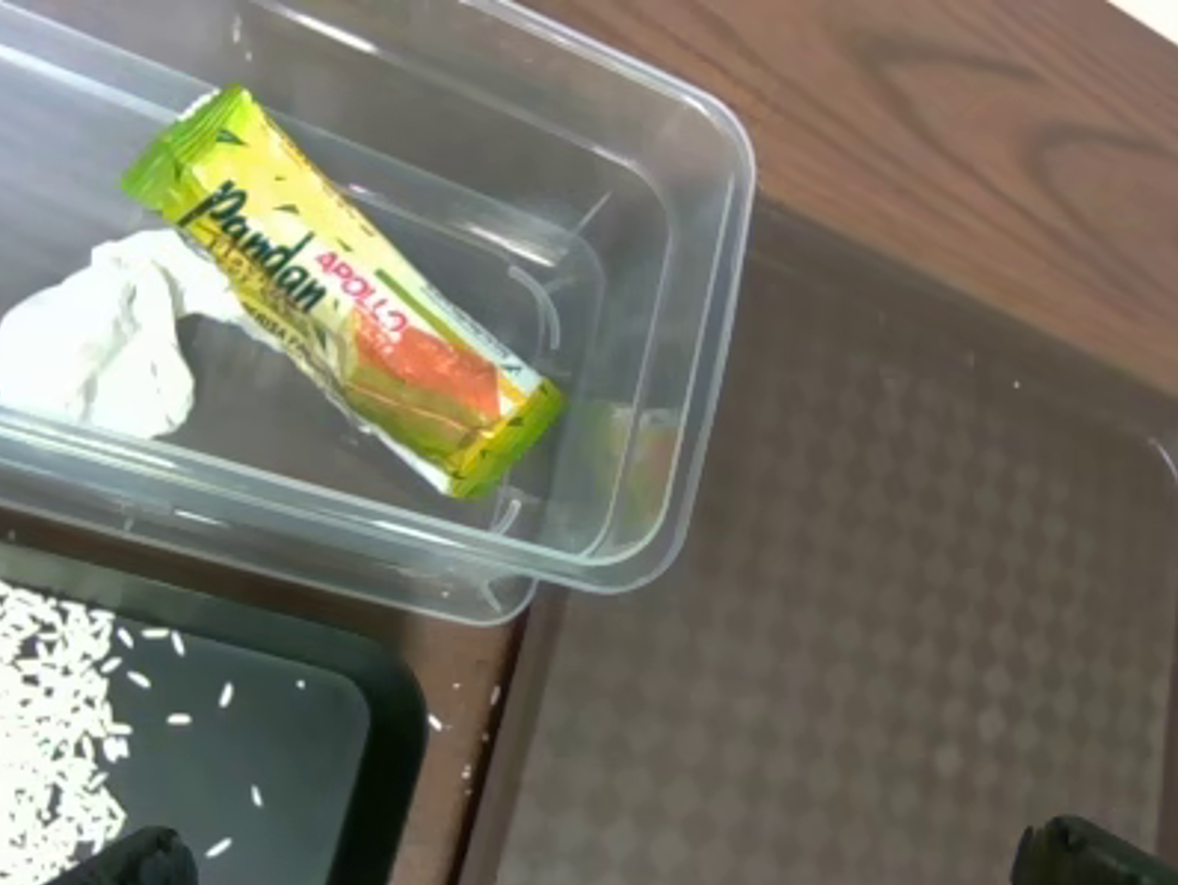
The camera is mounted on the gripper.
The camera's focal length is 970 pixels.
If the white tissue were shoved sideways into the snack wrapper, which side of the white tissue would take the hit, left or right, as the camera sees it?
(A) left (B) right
B

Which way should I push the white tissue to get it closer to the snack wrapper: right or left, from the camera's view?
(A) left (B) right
B

